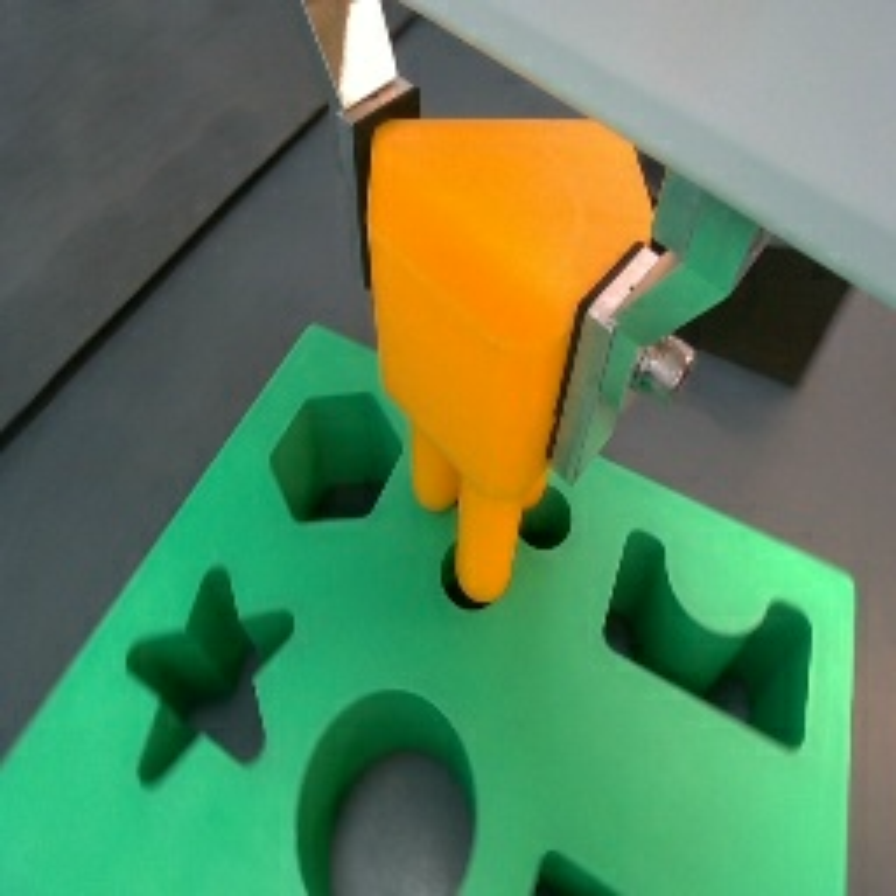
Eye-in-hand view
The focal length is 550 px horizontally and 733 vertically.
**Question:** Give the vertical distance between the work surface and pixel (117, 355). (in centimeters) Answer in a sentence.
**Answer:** Measured up from the work surface, pixel (117, 355) is at 0.0 centimetres.

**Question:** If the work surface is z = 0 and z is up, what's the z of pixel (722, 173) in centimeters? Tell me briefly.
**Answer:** Pixel (722, 173) is 18.1 centimetres above the work surface.

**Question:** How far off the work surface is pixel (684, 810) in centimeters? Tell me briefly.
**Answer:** Pixel (684, 810) is 4.8 centimetres above the work surface.

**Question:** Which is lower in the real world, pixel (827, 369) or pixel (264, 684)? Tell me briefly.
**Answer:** The one that's lower is pixel (827, 369).

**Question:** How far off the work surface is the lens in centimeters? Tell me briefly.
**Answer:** The lens's height over the work surface is 21.9 centimetres.

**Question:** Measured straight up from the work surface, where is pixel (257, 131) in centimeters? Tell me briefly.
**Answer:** Pixel (257, 131) is 1.6 centimetres above the work surface.

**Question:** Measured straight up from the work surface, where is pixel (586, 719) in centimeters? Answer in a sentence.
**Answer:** Relative to the work surface, the height of pixel (586, 719) is 4.8 centimetres.

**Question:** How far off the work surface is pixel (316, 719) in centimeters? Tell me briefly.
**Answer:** Pixel (316, 719) is 4.8 centimetres above the work surface.

